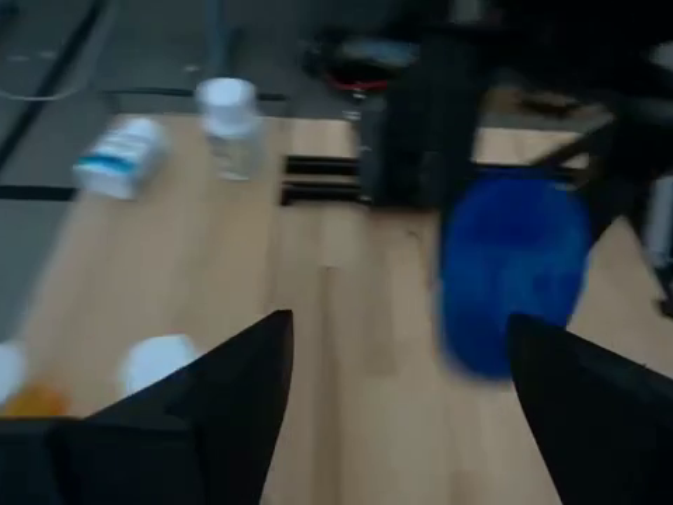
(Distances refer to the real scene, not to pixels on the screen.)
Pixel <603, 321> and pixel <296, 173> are 47.9 centimetres apart.
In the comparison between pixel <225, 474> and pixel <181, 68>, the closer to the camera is pixel <225, 474>.
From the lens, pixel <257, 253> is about 43.6 centimetres away.
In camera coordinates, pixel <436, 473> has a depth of 45.9 centimetres.
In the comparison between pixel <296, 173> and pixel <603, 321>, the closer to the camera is pixel <603, 321>.
